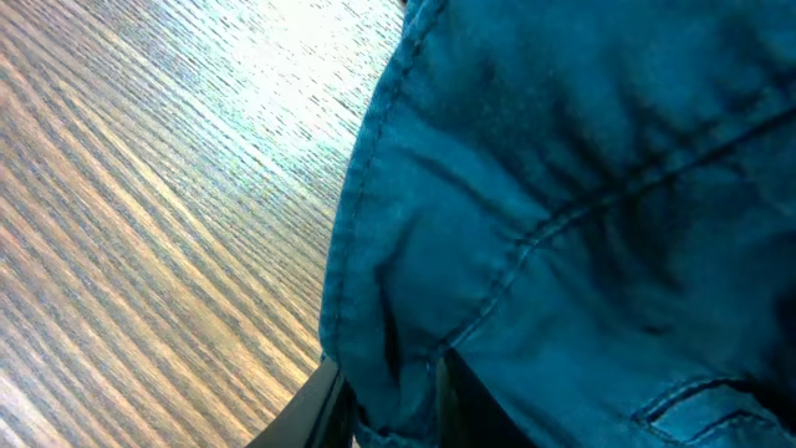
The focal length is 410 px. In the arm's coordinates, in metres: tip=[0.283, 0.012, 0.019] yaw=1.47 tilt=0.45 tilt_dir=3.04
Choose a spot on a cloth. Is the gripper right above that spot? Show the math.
Cloth: at (565, 234)
Spot straight below the gripper: (395, 328)
Gap right in the picture ≈ 0.056 m
Gap up in the picture ≈ 0.032 m
Picture right, in the arm's axes = (cos(yaw), sin(yaw)) = (cos(1.47), sin(1.47)) = (0.101, 0.995)
Picture up, in the arm's axes = (-sin(yaw), cos(yaw)) = (-0.995, 0.101)
Move = gap right * picture right + gap up * picture up = 0.056 * (0.101, 0.995) + 0.032 * (-0.995, 0.101) = (-0.026, 0.059) m
Goal = tip + move = (0.283, 0.012) + (-0.026, 0.059) = (0.257, 0.071) m
Distance to move = sqrt((-0.026)^2 + 0.059^2) = 0.064 m
Lined up (within 0.02 m)? 0.064 >= 0.02, so no
